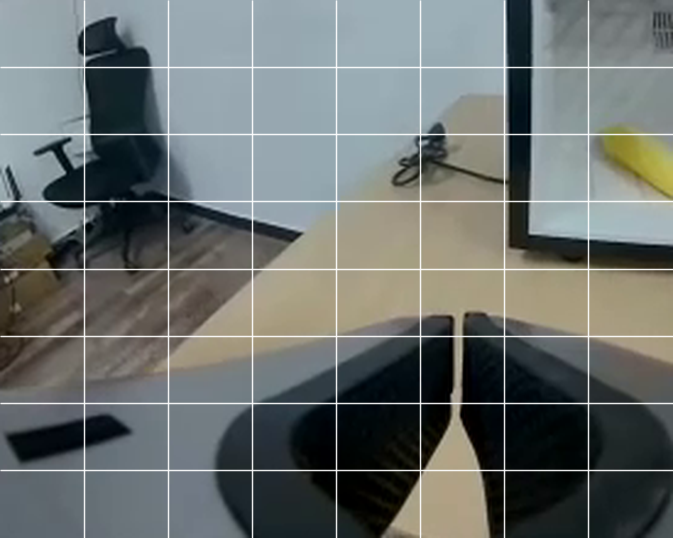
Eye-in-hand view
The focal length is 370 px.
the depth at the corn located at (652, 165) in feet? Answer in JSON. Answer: {"result_ft": 1.0}
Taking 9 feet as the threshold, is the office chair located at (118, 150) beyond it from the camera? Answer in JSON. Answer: {"result": false}
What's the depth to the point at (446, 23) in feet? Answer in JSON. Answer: {"result_ft": 2.8}
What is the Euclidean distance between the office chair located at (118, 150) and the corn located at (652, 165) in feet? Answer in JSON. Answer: {"result_ft": 7.2}
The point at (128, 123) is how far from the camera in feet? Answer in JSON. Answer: {"result_ft": 6.2}
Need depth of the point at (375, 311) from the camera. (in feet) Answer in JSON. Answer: {"result_ft": 1.3}
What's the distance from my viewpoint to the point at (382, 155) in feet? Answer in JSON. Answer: {"result_ft": 4.1}
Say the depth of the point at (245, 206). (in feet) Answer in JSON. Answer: {"result_ft": 6.3}
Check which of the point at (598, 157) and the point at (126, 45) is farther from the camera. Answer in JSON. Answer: {"result": "point at (126, 45)"}
